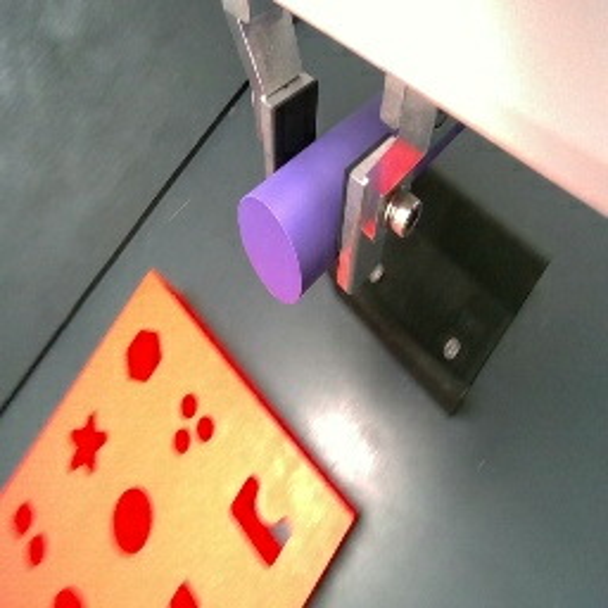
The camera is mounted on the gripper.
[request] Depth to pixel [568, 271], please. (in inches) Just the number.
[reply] 11.3
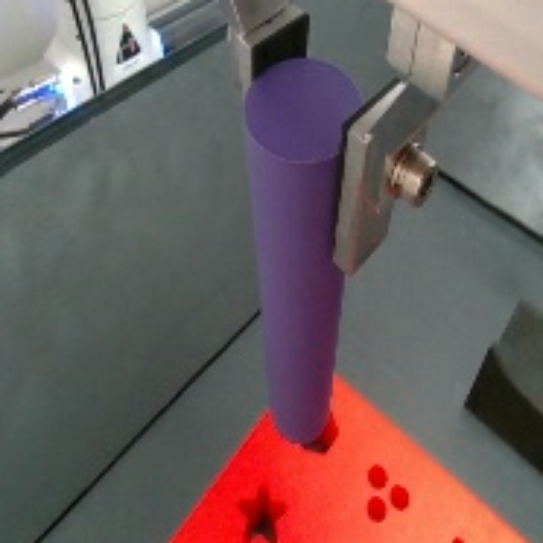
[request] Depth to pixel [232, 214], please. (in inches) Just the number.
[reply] 19.3
